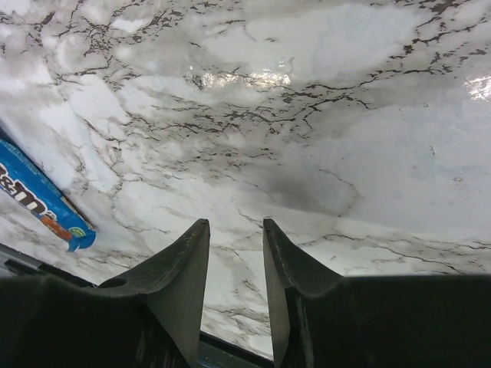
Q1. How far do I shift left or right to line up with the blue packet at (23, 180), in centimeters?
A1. Something like 17.2cm left.

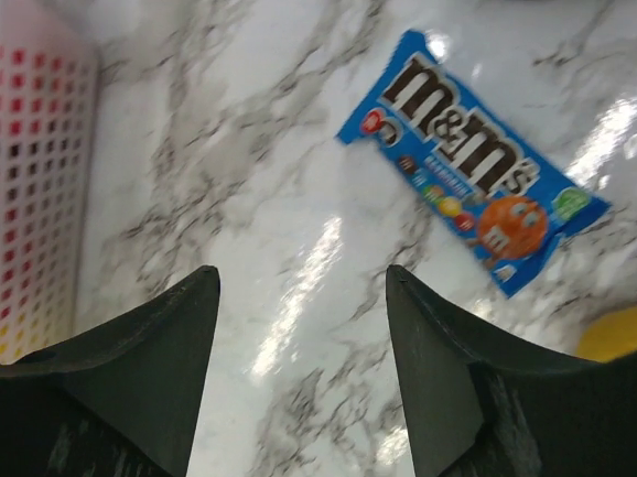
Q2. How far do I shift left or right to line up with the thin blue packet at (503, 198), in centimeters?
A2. Something like 9.3cm right.

